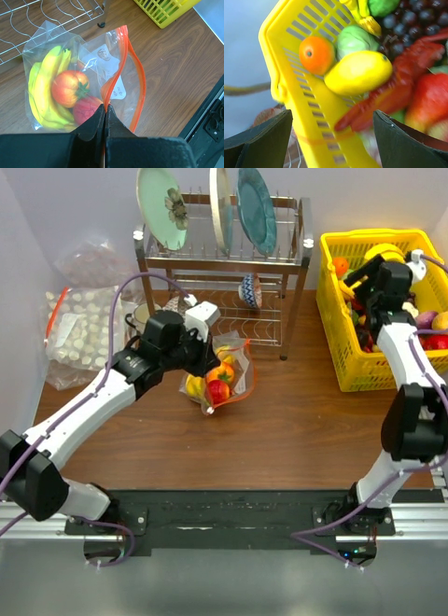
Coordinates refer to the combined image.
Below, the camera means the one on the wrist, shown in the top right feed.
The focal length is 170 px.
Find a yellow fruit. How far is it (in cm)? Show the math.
Pixel: (357, 72)
Endpoints: (348, 54), (367, 91)
Size in the image = √((367 - 348)² + (91 - 54)²) = 42 px
Real size ≈ 6.0 cm
Distance from the camera = focal length × real size / size in the image = 170 × 6.0 / 42 = 24.3 cm
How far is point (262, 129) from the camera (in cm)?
9.8
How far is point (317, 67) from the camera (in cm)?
26.1
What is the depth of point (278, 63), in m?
0.239
